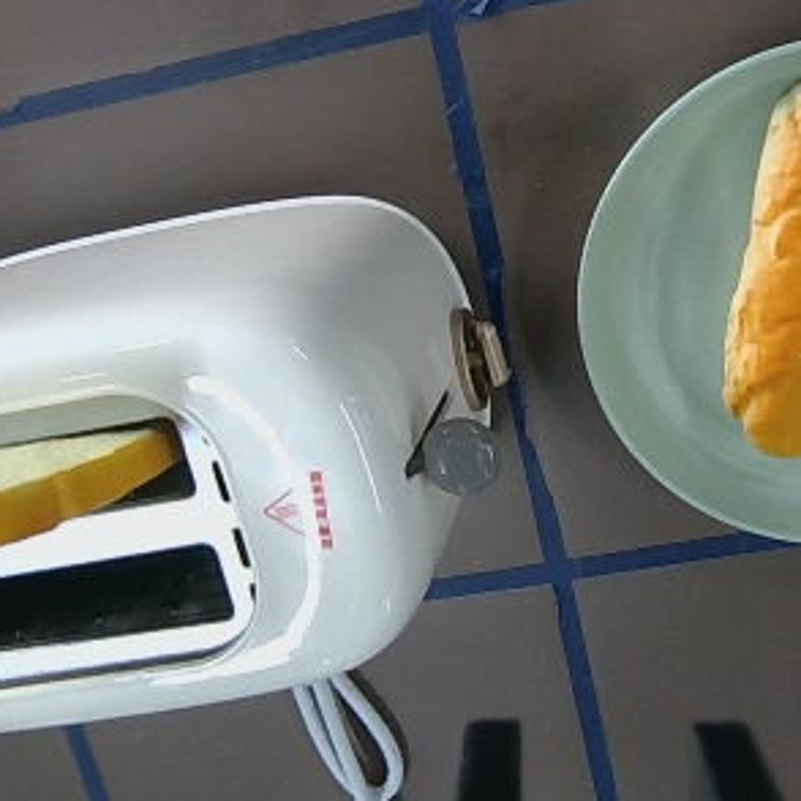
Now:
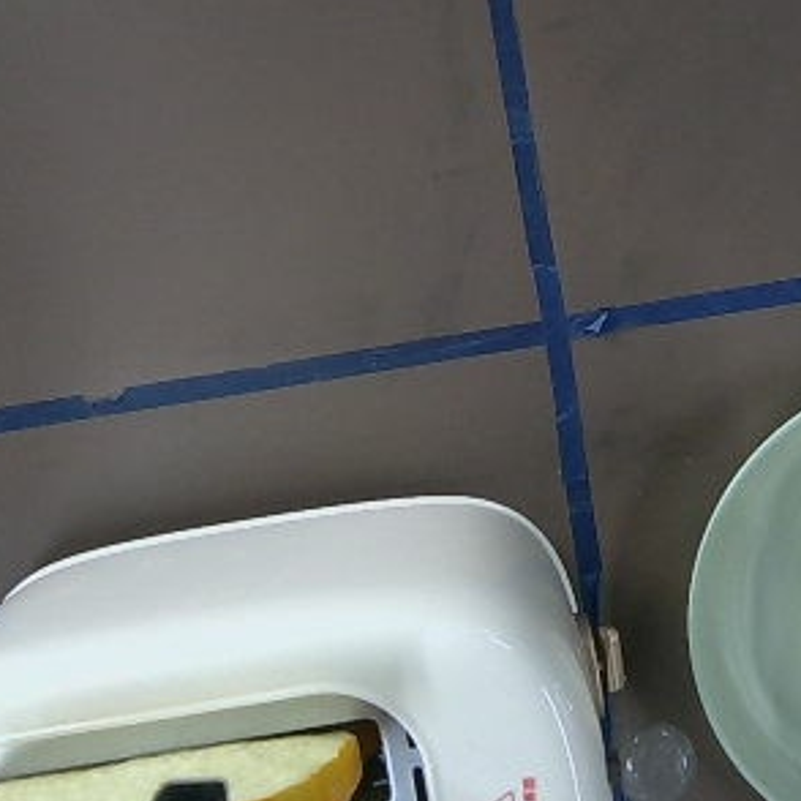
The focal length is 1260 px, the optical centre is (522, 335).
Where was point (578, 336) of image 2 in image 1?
[463, 20]
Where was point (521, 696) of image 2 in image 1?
[302, 396]
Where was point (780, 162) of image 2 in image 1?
out of view
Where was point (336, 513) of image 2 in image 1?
[227, 215]
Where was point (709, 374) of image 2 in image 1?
[604, 55]
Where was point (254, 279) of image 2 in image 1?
out of view
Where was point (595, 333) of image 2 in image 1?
[479, 16]
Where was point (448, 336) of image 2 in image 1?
[326, 28]
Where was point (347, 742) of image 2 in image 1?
[140, 439]
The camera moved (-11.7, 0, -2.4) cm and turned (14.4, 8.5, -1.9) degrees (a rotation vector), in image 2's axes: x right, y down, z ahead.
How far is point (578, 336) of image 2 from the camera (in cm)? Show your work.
In image 1: (463, 20)
Lens distortion: small
Corrected for the turn = (463, 20) rotated by (-14.4, -8.5, 1.9) degrees = (282, 336)
Parallax in x = 282 − 578 = -296 px
Pixels from centre = 282 − 522 = -240 px
Depth = (focal length × move right − pixels from centre × move ahead) ÷ parallax = (1260 × (-11.7) − (-240) × (-2.4)) ÷ (-296) = (-14742 − 576) ÷ (-296) = -15318 ÷ (-296) = 51.8 cm
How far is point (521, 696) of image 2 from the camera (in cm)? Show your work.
In image 1: (302, 396)
Lens distortion: small
Corrected for the turn = (302, 396) rotated by (-14.4, -8.5, 1.9) degrees = (79, 723)
Parallax in x = 79 − 521 = -442 px
Pixels from centre = 79 − 522 = -443 px
Depth = (focal length × move right − pixels from centre × move ahead) ÷ parallax = (1260 × (-11.7) − (-443) × (-2.4)) ÷ (-442) = (-14742 − 1063.2) ÷ (-442) = -15805.2 ÷ (-442) = 35.8 cm
